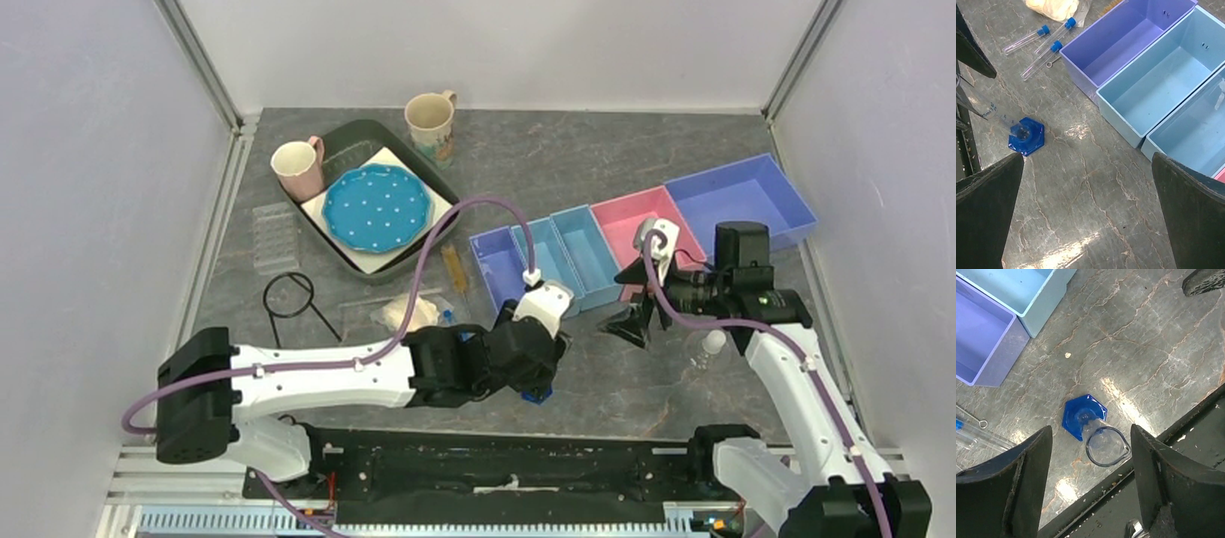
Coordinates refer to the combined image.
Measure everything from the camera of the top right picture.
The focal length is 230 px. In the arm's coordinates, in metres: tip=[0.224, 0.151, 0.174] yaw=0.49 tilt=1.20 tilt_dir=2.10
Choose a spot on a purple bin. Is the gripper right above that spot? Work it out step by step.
Purple bin: at (1129, 31)
Spot straight below the gripper: (1098, 185)
Offset right in the image ≈ 0.053 m
Offset up in the image ≈ 0.233 m
Image right, in the arm's axes = (cos(yaw), sin(yaw)) = (cos(0.49), sin(0.49)) = (0.882, 0.471)
Image up, in the arm's axes = (-sin(yaw), cos(yaw)) = (-0.471, 0.882)
Move = offset right * image right + offset up * image up = 0.053 * (0.882, 0.471) + 0.233 * (-0.471, 0.882) = (-0.063, 0.230) m
New position = tip + move = (0.224, 0.151) + (-0.063, 0.230) = (0.161, 0.381) m
Length of the move = sqrt((-0.063)^2 + 0.230^2) = 0.238 m
Lined up (within 0.02 m)? 0.238 >= 0.02, so no
